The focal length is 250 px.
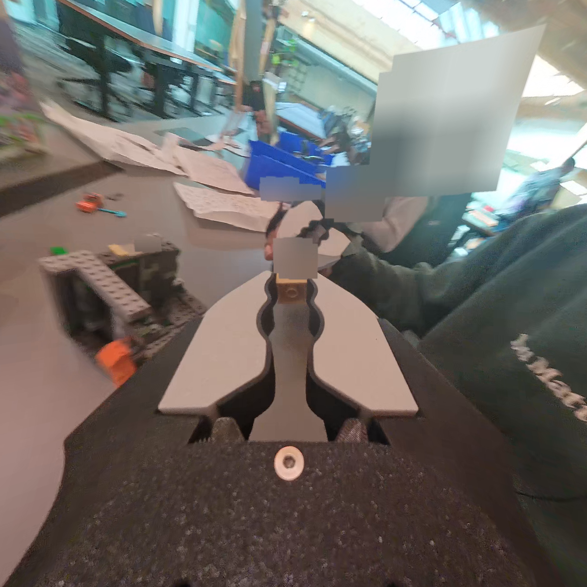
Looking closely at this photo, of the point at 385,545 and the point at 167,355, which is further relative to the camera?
the point at 167,355

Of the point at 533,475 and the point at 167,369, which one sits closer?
the point at 167,369

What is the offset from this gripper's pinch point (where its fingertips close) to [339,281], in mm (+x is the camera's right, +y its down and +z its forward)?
(75, -10, 248)

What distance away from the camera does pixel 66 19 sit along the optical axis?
224.2 centimetres

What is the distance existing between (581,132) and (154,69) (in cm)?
637.4

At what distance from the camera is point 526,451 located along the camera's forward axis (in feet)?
0.750

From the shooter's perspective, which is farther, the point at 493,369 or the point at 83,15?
the point at 83,15

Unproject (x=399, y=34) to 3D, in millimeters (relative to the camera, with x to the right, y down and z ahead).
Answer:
(1918, -4704, 4471)

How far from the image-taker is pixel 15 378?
0.198m

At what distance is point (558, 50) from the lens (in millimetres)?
3480

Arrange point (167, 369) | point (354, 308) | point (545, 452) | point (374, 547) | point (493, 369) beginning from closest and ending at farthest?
point (374, 547)
point (167, 369)
point (354, 308)
point (545, 452)
point (493, 369)

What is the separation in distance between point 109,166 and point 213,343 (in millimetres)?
601

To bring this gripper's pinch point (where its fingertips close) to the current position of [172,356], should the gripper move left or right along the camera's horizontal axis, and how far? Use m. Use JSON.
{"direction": "left", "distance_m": 0.036}

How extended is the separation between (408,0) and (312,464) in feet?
20.974

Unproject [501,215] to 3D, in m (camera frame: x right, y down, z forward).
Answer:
(3.048, -1.143, 3.602)

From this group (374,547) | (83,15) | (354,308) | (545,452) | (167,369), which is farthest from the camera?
(83,15)

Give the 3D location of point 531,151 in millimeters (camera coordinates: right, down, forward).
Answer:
(4218, -2513, 4359)

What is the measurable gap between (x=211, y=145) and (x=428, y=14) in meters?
5.435

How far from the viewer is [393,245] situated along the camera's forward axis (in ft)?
3.291

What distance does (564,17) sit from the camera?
3274 millimetres

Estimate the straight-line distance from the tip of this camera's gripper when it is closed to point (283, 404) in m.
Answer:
0.185

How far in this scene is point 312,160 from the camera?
1106 millimetres

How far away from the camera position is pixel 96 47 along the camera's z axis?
7.508ft

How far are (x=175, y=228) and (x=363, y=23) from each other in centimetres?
654.2

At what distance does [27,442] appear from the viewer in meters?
0.175

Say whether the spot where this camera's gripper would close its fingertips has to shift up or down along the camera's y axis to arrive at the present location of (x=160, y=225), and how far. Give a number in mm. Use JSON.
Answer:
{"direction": "up", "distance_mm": 106}

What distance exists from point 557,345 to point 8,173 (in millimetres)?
729
